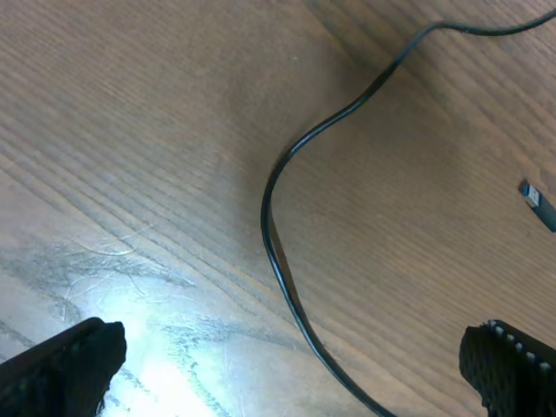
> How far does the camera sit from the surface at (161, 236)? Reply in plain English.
The surface at (161, 236) sits about 0.237 m away.
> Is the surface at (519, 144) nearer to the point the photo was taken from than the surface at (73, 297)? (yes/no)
no
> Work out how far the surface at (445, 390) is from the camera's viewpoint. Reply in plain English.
I'd say 0.259 m.
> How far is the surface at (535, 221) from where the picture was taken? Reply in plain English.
It's roughly 0.268 m from the lens.
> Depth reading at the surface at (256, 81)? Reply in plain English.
Estimated at 0.245 m.
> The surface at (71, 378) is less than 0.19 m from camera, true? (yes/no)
yes
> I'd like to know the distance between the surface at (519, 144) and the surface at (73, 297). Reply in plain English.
It's about 0.320 m.
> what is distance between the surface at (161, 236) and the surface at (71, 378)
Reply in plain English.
0.159 m or so.
